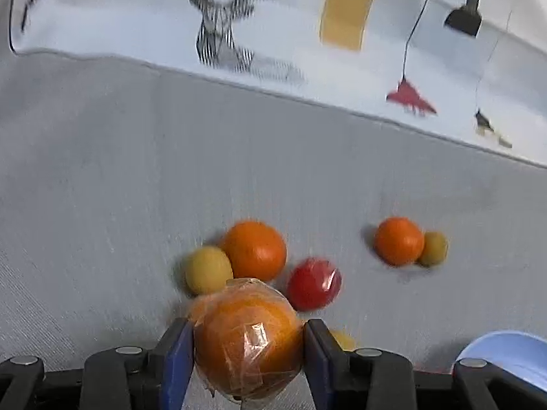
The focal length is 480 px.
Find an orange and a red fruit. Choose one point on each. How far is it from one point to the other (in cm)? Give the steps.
Orange: pixel (256, 250), depth ≈ 27.1 cm
Red fruit: pixel (313, 285), depth ≈ 27.6 cm
Difference across the image ≈ 3.9 cm
Depth difference = 27.6 − 27.1 = 0.5 cm
Distance = √(difference across the image² + depth difference²) = √(3.9² + 0.5²) = 3.9 cm
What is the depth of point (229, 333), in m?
0.137
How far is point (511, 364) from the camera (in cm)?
29.2
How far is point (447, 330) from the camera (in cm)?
31.4
